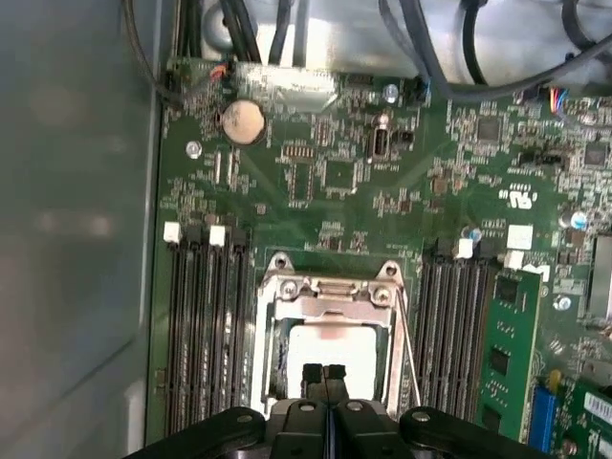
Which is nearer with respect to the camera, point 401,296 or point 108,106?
point 108,106

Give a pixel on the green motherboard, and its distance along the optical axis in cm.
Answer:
(316, 183), 18.8 cm

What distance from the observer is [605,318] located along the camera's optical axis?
0.617 feet

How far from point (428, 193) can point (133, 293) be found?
15.0 centimetres

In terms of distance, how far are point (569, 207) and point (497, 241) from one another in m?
0.042

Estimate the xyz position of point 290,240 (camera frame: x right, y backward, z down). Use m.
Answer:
(-0.007, -0.189, 0.003)

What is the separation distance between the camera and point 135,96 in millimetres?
158

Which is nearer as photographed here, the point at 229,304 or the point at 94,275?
the point at 94,275

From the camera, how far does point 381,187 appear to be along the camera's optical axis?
190mm

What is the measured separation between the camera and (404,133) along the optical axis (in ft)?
0.595

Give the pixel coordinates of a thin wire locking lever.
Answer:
(408, 347)

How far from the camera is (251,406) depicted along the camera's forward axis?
7.57 inches

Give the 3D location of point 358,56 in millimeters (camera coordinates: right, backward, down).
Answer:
(29, -198, -93)

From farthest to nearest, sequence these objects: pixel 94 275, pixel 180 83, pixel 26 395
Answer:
pixel 180 83 > pixel 94 275 > pixel 26 395

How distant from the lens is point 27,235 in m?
0.099

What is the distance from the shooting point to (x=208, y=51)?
0.648 feet

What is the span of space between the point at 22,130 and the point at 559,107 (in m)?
0.207

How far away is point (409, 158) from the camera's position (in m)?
0.190

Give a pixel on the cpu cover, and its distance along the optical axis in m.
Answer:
(330, 290), 0.185 m

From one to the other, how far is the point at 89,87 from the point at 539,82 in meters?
0.194
